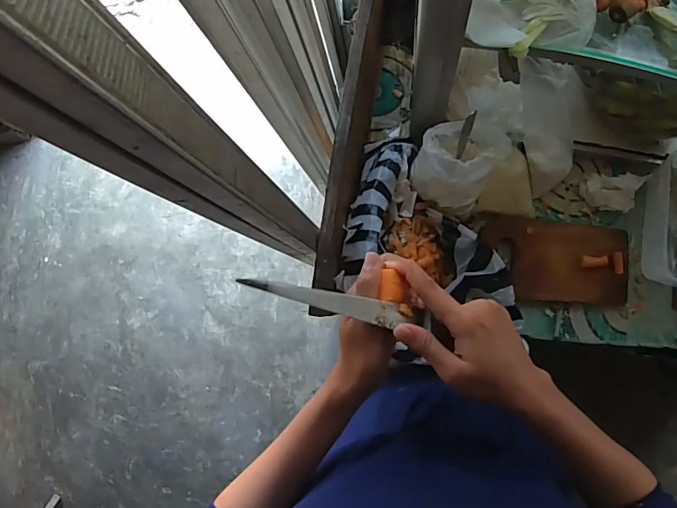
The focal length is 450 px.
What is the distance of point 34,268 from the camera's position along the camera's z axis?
1.50 meters

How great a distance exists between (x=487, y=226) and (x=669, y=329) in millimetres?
342

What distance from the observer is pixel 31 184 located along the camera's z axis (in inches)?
61.91

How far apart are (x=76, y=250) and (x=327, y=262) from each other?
1398 mm

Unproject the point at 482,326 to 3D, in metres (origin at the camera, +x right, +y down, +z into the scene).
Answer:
(0.104, 0.052, 0.313)

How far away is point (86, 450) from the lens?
141.1 cm

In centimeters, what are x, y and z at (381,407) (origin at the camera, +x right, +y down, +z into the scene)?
(4.5, 16.3, 46.0)

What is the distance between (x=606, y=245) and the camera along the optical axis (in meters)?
0.56

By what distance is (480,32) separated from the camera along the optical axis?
0.37m

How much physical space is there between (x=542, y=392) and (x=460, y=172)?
0.26 metres

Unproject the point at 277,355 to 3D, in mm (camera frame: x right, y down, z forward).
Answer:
(-188, 313, 1363)

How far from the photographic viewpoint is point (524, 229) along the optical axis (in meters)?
0.58

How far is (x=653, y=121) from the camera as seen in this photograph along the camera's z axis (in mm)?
494

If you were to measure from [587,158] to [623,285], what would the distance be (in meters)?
0.20

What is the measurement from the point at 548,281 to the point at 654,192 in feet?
0.74

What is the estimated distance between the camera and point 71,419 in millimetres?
1445

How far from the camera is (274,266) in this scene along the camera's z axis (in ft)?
4.57
